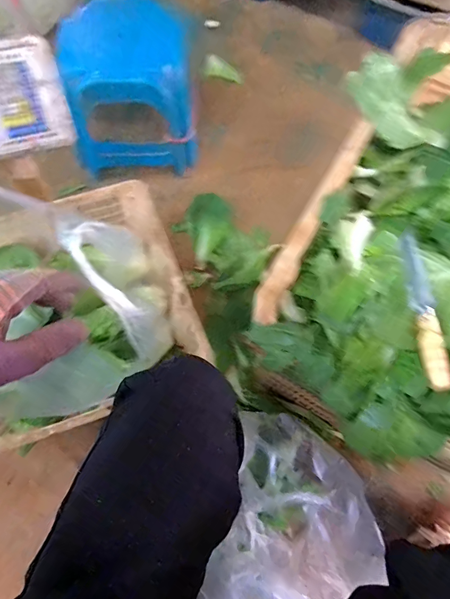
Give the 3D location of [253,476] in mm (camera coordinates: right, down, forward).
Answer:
(55, 338, 731)

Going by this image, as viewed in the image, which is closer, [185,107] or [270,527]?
[270,527]

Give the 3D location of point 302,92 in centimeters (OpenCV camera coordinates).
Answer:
(20.9, -55.9, 111.3)

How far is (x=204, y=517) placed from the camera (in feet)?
1.363

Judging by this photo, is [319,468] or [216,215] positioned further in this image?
[216,215]

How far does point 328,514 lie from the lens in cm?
65.5

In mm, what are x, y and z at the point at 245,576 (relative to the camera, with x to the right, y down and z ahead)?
(27, 369, 504)

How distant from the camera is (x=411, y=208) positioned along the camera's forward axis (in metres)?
0.653

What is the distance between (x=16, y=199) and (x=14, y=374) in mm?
442

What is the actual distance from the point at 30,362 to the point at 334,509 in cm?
59.2

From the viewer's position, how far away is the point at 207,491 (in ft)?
1.375

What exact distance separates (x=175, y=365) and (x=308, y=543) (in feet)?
1.504

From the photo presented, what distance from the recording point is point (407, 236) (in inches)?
20.80

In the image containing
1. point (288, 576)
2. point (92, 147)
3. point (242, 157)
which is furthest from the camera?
point (242, 157)

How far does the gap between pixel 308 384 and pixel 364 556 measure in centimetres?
36.8

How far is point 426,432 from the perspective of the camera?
0.442m

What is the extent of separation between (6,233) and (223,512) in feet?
1.830

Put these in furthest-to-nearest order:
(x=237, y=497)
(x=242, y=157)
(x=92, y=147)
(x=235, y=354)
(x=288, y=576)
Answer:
(x=242, y=157), (x=92, y=147), (x=235, y=354), (x=288, y=576), (x=237, y=497)

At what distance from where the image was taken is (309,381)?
1.496 ft

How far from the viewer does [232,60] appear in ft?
3.777

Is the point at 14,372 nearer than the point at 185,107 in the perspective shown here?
Yes

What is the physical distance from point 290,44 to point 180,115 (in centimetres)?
54.6

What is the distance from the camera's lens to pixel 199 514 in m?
0.415
